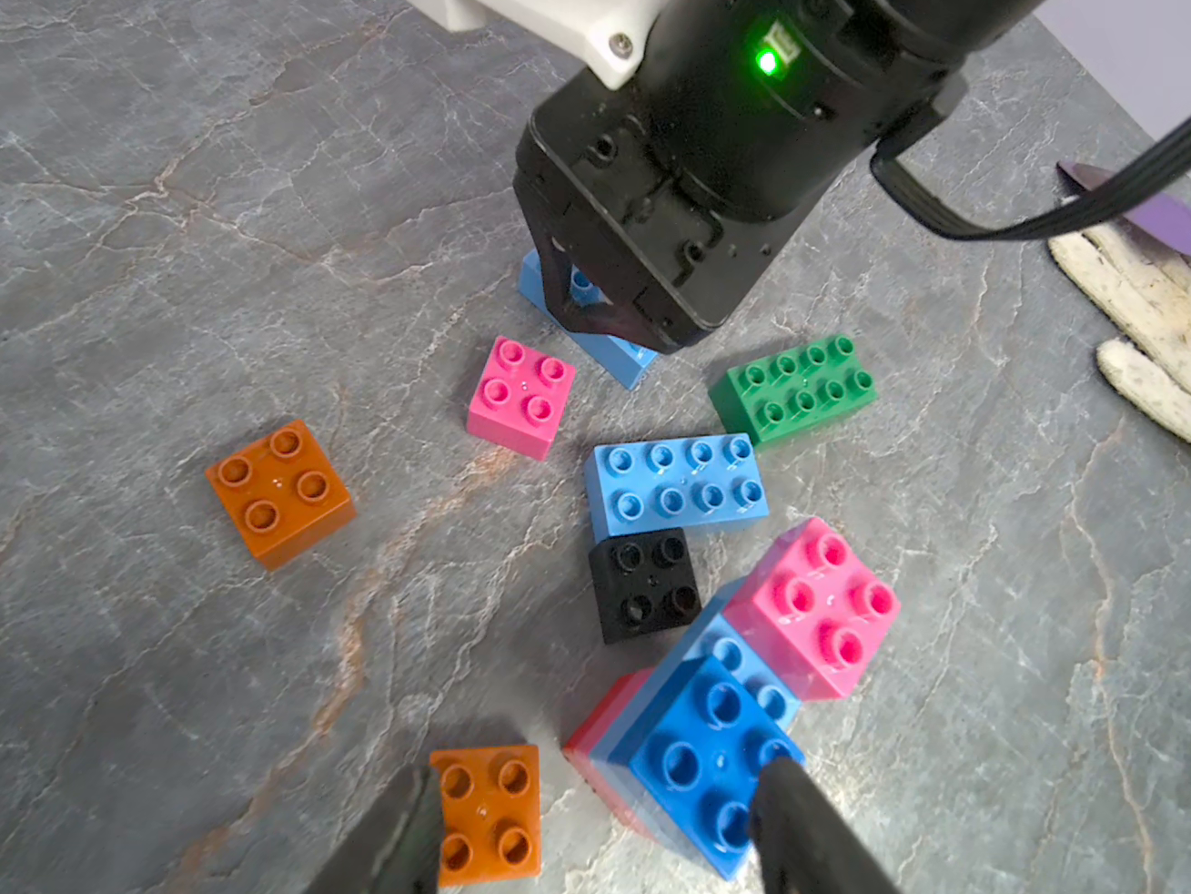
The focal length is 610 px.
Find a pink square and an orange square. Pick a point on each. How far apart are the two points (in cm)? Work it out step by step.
Pink square: pixel (813, 611), depth ≈ 15.3 cm
Orange square: pixel (280, 490), depth ≈ 19.3 cm
Offset across the image ≈ 15.5 cm
Depth offset = 19.3 - 15.3 = 4.0 cm
Total distance = sqrt(offset across the image^2 + depth offset^2) = sqrt(15.5^2 + 4.0^2) = 16.0 cm
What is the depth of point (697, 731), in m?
0.140
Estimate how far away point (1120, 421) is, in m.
0.325
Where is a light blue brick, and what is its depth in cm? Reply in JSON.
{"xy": [620, 364], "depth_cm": 24.8}
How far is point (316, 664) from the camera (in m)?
0.195
